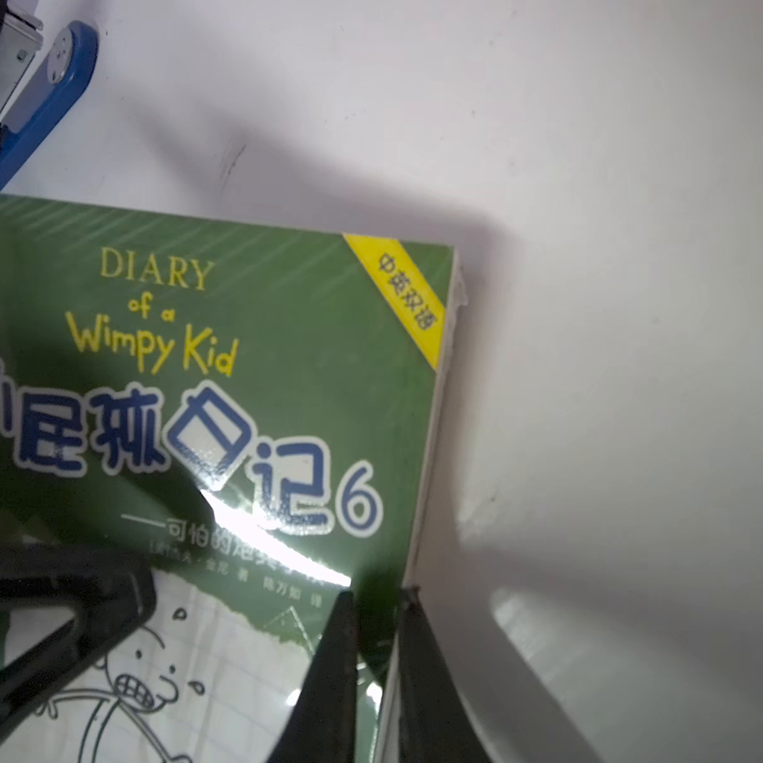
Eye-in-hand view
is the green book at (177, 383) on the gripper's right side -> no
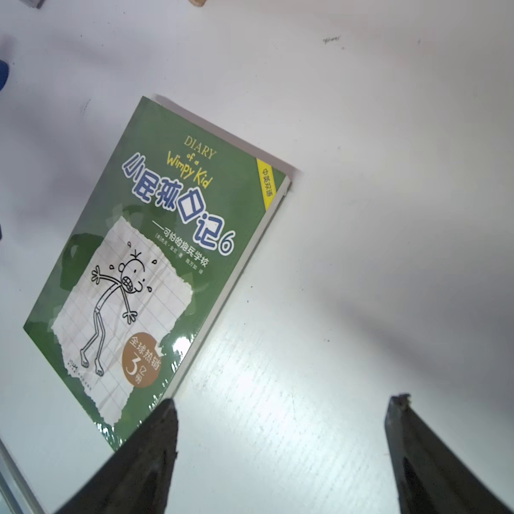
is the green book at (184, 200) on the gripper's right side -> no
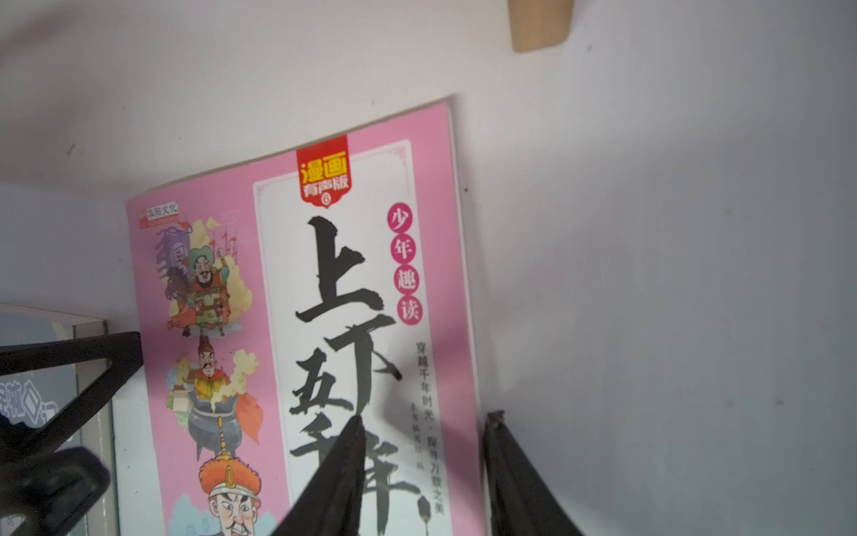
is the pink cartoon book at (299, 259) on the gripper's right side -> no
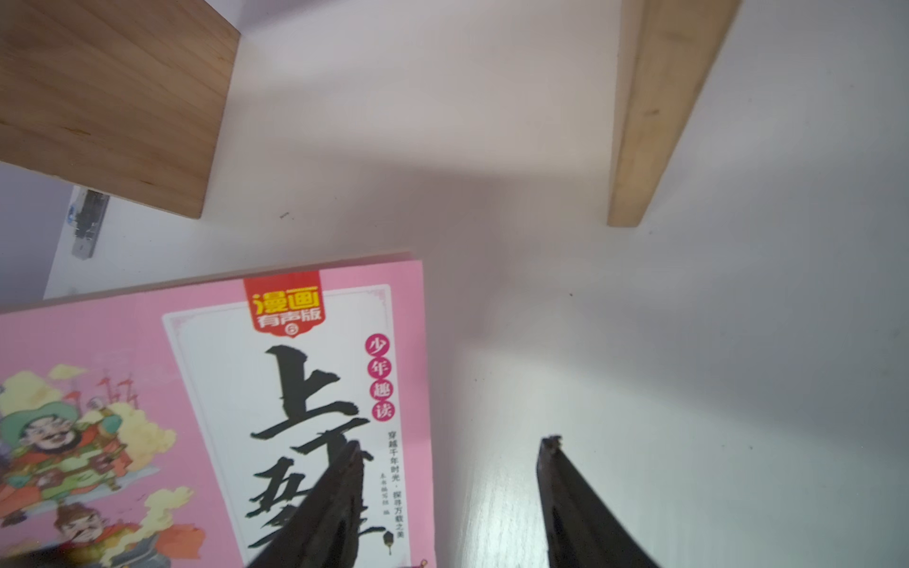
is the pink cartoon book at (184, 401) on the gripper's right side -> no
